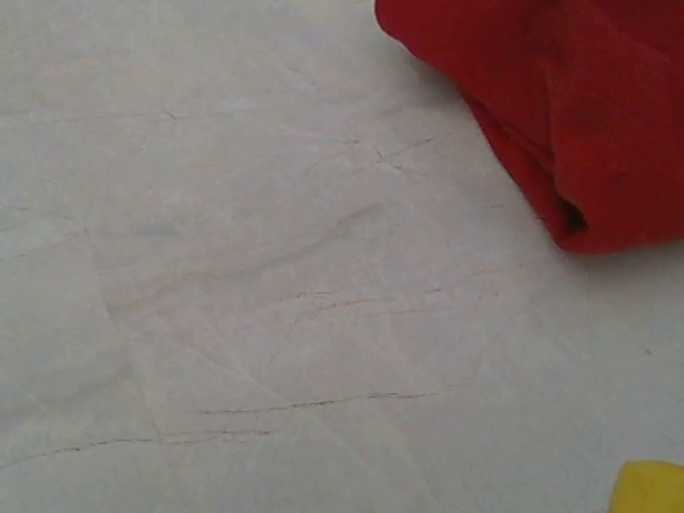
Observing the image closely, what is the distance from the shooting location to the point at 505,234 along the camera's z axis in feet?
0.681

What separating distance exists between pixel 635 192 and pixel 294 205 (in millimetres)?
103

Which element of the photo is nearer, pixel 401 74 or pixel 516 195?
pixel 516 195

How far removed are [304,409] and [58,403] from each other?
0.070m

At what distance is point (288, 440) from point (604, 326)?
96 mm

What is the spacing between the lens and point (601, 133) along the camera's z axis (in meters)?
0.177

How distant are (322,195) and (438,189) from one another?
0.040m

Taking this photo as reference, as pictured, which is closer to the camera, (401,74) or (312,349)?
(312,349)

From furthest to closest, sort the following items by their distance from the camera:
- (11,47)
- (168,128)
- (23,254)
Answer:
1. (11,47)
2. (168,128)
3. (23,254)

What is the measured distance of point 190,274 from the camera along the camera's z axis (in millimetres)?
198

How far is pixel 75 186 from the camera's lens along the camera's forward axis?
0.224 metres

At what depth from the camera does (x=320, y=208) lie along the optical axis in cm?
21.5

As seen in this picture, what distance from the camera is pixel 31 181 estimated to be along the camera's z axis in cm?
22.6

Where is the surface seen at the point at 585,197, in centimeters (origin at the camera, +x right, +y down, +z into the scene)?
(6.5, -1.6, 17.5)

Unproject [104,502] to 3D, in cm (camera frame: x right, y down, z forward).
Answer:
(-6.1, 6.3, 15.4)

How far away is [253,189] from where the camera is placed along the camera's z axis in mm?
222

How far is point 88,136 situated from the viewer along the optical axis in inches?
9.49

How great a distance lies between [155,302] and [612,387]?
133 mm

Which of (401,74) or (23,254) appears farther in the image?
(401,74)

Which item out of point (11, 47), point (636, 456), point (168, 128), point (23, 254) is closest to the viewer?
point (636, 456)

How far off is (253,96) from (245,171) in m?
0.043

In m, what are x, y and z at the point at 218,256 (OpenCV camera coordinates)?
(-0.041, 0.000, 0.203)

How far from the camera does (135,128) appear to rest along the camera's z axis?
0.243 m
